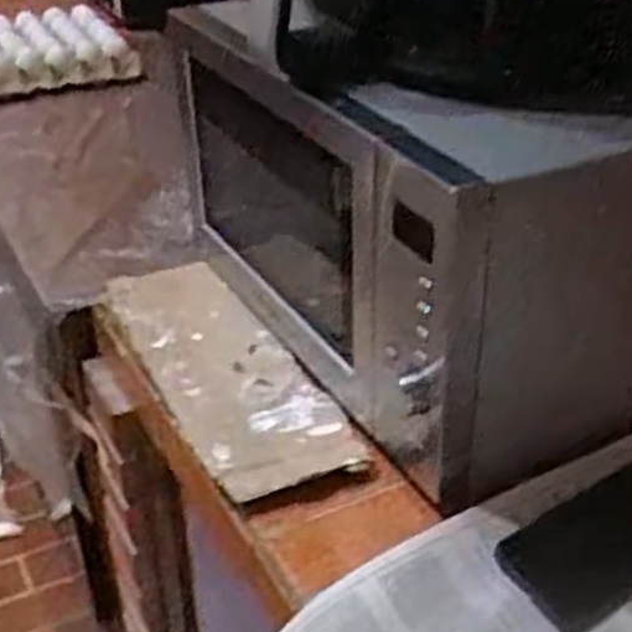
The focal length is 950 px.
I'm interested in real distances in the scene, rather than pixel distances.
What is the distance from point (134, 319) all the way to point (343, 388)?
0.254m

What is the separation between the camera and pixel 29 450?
1265 mm

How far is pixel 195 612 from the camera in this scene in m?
1.075

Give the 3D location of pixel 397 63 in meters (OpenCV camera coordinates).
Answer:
(0.066, -0.203, 0.775)

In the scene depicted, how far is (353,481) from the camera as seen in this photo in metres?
0.750

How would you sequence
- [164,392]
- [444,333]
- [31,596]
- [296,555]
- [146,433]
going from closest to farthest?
[444,333]
[296,555]
[164,392]
[146,433]
[31,596]

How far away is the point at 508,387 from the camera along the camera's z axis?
2.250 ft

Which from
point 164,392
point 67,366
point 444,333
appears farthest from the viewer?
point 67,366

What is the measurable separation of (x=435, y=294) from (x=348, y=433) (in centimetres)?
21.3

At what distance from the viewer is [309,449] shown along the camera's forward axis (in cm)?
76.7

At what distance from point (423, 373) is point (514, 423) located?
9.1 centimetres

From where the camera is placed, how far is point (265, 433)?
795 millimetres

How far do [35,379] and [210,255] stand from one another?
1.016 feet

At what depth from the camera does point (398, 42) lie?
730 millimetres

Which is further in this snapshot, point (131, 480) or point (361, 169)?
point (131, 480)

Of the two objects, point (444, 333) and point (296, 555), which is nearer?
point (444, 333)

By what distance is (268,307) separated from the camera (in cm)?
91.3

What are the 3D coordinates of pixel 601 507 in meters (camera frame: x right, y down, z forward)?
(0.213, 0.142, 0.692)

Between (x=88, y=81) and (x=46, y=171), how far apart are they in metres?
0.266

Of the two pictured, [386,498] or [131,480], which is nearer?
[386,498]

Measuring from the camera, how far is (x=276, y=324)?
90.8 centimetres

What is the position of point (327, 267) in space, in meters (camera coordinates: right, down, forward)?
(0.014, -0.054, 1.067)

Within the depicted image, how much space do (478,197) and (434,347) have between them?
0.118m
